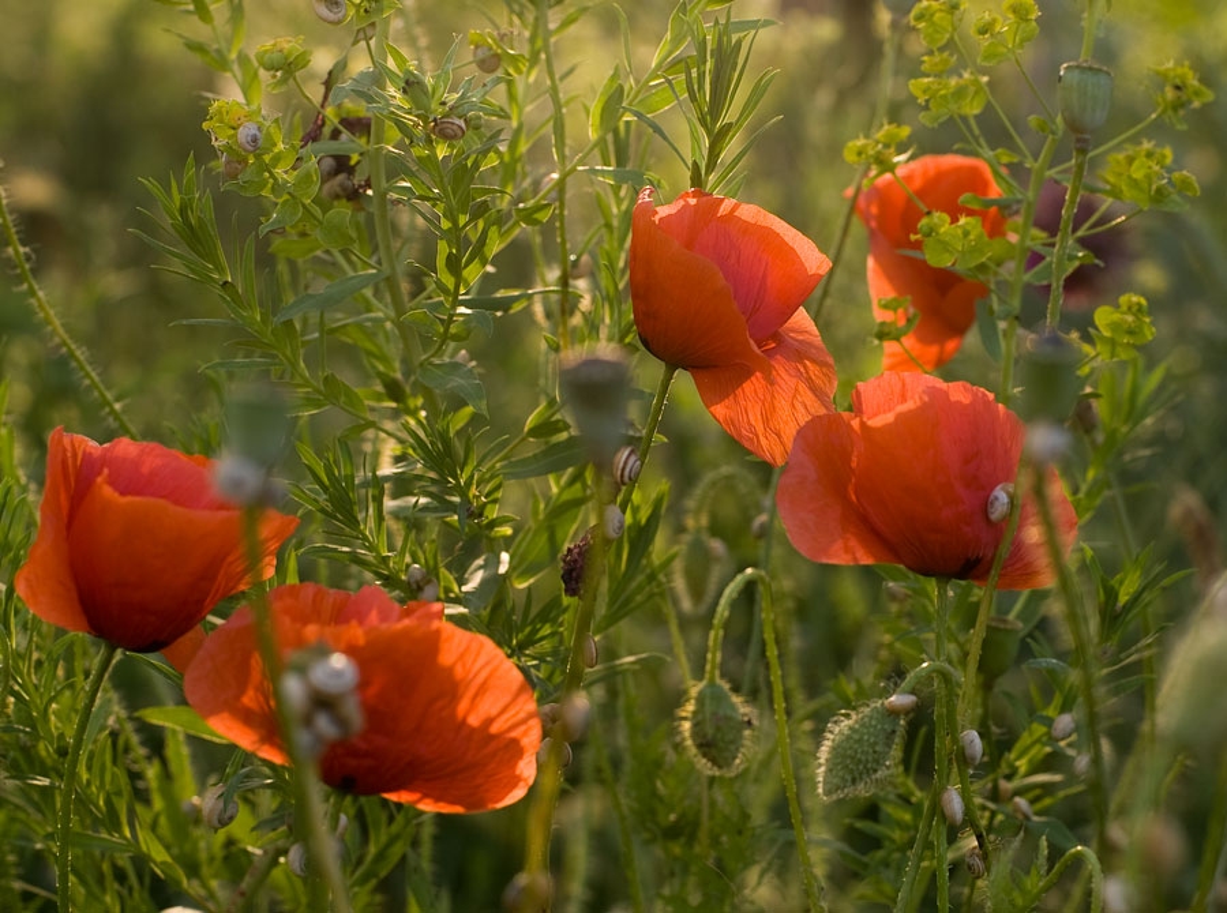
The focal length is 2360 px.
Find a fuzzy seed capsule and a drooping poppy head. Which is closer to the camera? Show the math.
Fuzzy seed capsule: pixel (1084, 96), depth ≈ 49.1 cm
Drooping poppy head: pixel (401, 695), depth ≈ 43.5 cm
Depths: 43.5 < 49.1
Answer: drooping poppy head
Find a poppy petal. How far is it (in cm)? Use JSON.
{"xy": [683, 300], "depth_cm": 49.4}
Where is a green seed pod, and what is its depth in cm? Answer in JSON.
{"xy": [716, 728], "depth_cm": 54.7}
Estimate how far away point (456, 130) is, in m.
0.508
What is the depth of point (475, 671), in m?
0.440
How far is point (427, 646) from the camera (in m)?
0.433
